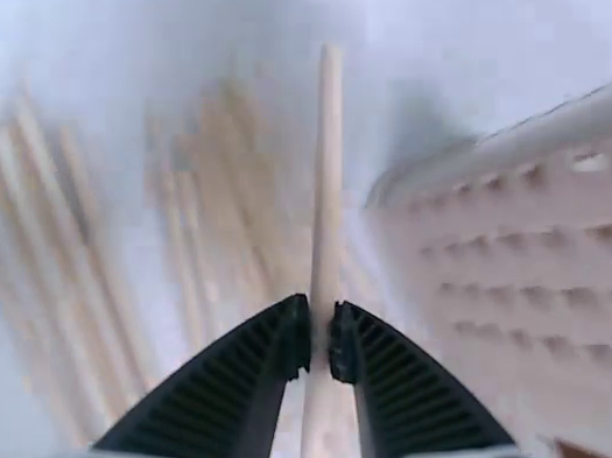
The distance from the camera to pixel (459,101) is 23.0cm.
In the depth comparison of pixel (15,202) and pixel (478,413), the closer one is pixel (478,413).
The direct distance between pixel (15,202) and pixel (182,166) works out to 5.5cm.
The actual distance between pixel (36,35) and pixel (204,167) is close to 6.9cm.
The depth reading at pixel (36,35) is 18.4cm.
